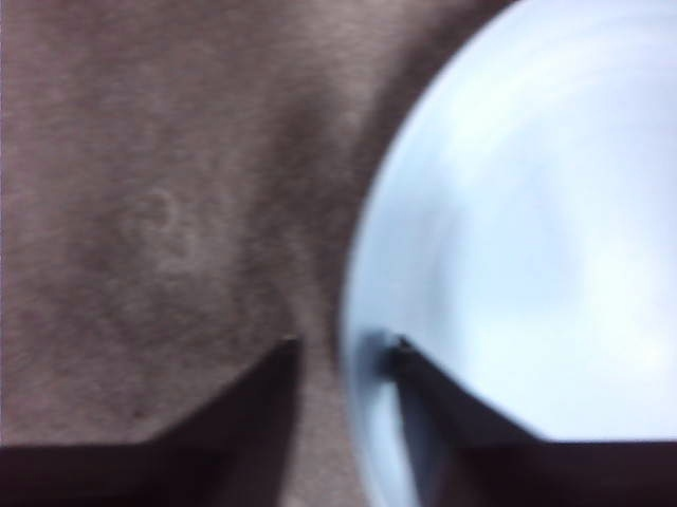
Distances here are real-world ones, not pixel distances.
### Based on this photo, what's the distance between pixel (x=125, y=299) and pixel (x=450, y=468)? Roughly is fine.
Roughly 9 centimeters.

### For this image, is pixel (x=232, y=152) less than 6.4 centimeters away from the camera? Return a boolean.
False

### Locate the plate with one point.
(x=530, y=211)

